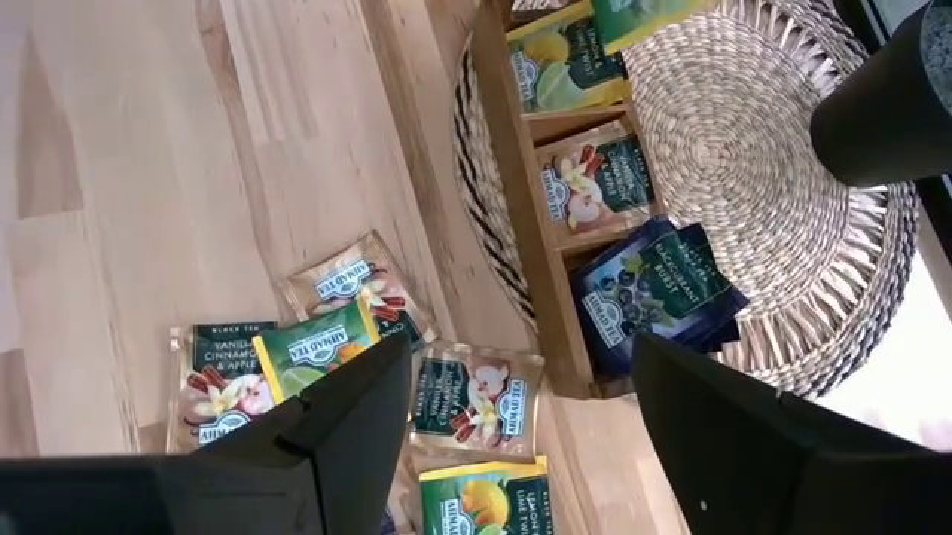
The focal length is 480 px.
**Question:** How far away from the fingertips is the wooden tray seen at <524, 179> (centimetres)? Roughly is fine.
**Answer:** Roughly 19 centimeters.

